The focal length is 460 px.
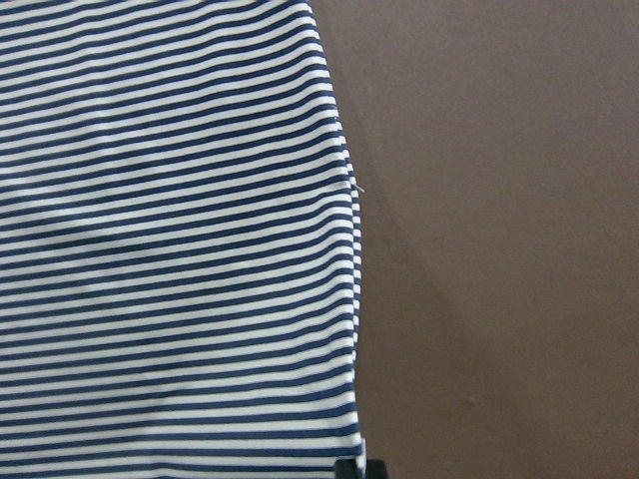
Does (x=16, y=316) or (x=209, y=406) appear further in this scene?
(x=16, y=316)

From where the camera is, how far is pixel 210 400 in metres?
0.189

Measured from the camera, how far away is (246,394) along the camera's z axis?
186 mm

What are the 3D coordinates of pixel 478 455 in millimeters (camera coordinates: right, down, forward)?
(67, 92, 196)

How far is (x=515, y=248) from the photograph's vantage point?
19.8 centimetres

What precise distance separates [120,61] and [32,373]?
148 millimetres

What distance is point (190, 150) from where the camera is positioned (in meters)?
0.208

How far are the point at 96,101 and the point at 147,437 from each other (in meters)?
0.151

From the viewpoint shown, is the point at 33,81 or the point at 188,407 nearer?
the point at 188,407

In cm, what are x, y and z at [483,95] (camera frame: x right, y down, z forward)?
(7.1, -6.3, 20.2)

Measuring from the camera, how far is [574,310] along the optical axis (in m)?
0.195

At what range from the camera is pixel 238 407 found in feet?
0.603

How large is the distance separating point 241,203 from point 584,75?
15.8cm

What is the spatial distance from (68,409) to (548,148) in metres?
0.238

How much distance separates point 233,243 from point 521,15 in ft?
0.529

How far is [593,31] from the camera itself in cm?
19.9

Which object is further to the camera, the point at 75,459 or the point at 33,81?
the point at 33,81

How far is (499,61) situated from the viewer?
0.202 m

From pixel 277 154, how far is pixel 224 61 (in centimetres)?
5.1

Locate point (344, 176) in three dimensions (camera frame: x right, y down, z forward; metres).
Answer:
(0.010, -0.026, 0.196)

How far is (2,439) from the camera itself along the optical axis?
203 mm
